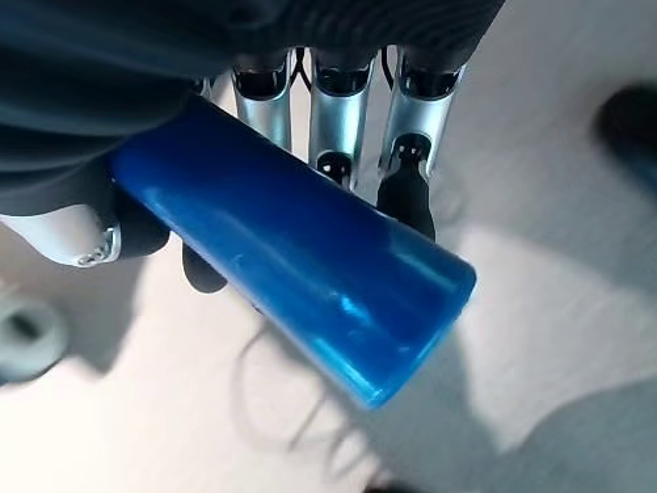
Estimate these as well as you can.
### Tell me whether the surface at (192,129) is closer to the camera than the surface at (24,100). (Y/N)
N

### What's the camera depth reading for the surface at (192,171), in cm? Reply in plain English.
The surface at (192,171) lies at roughly 8.4 cm from the camera.

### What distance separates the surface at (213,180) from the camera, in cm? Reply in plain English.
Looking through the camera, the surface at (213,180) is about 8.3 cm away.

